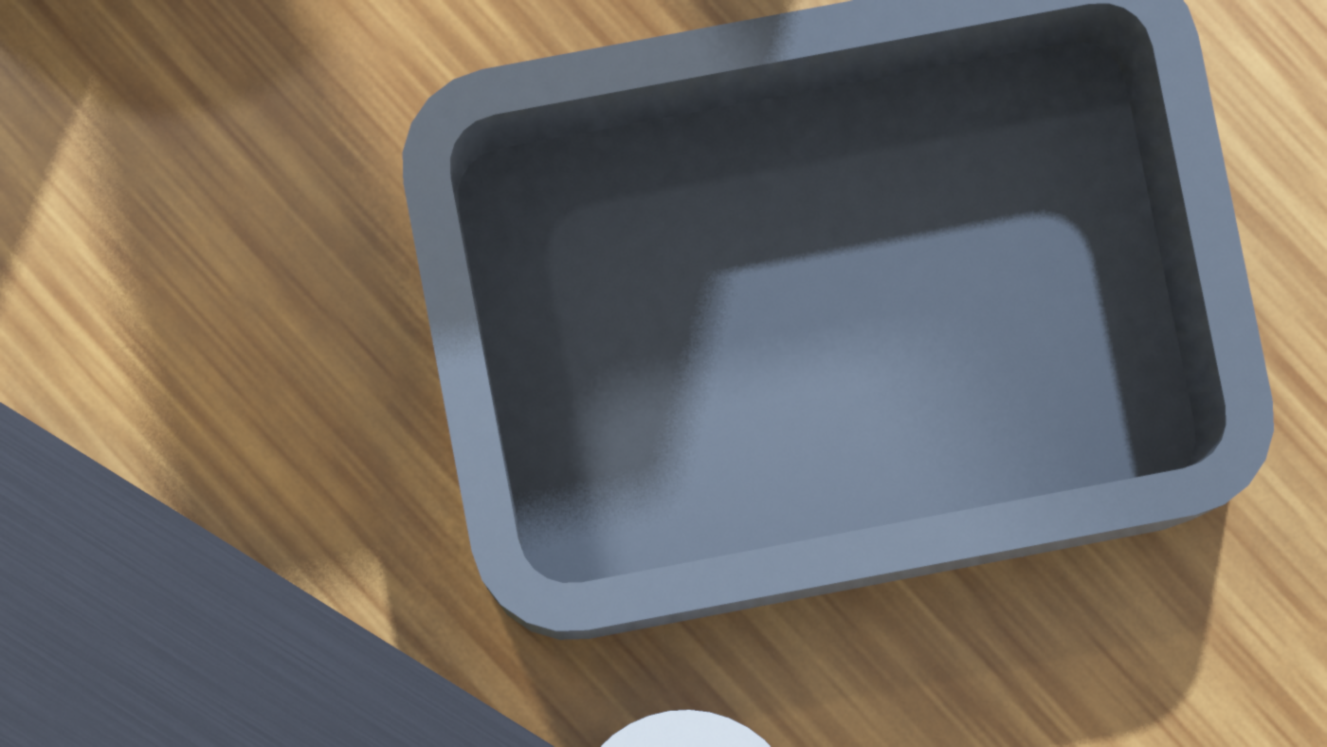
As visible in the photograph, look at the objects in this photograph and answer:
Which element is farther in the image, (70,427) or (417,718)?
(70,427)

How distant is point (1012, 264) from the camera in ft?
2.274

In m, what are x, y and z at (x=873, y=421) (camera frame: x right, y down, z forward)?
(0.032, 0.007, 0.691)

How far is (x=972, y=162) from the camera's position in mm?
695

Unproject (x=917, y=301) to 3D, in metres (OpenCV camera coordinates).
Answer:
(0.039, -0.011, 0.692)

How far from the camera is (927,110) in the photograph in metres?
0.695

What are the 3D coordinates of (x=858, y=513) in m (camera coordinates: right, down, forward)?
(0.030, 0.022, 0.689)

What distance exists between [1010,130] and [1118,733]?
0.095 metres

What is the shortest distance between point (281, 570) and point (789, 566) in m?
0.086

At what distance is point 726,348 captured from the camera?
69.1 centimetres

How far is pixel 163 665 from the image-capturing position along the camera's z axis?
405 millimetres

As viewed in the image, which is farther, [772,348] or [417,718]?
[772,348]

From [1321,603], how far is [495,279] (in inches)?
5.42

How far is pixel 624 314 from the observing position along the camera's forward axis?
69.2 cm

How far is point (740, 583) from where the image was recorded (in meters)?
0.653

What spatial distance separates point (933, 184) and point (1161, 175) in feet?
0.124

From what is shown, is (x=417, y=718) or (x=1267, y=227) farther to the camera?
(x=1267, y=227)

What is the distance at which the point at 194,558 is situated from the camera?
40.6cm

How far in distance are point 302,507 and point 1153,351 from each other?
13.4 centimetres

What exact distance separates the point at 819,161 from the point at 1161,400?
6.5 cm

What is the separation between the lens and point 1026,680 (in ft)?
2.265
